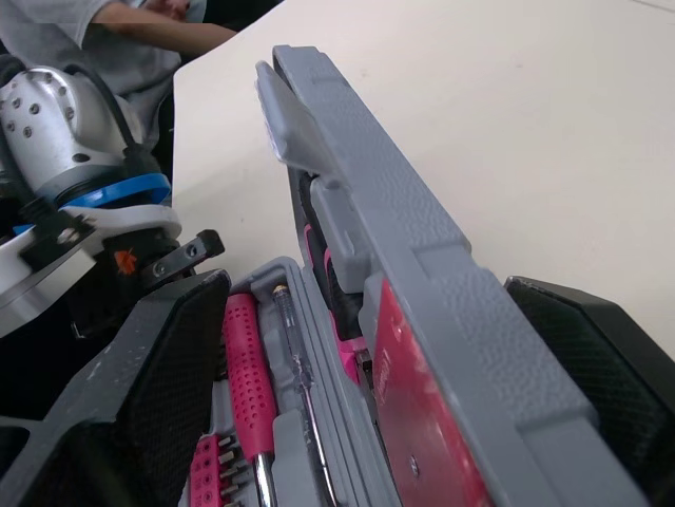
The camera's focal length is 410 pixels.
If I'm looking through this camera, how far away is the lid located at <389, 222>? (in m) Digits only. 0.079
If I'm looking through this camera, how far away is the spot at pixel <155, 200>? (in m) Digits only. 0.227
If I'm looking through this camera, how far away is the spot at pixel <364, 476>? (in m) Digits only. 0.173
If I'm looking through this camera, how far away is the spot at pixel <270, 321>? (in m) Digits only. 0.247
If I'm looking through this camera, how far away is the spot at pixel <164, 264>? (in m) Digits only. 0.191
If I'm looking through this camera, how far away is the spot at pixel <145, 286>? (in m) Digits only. 0.193
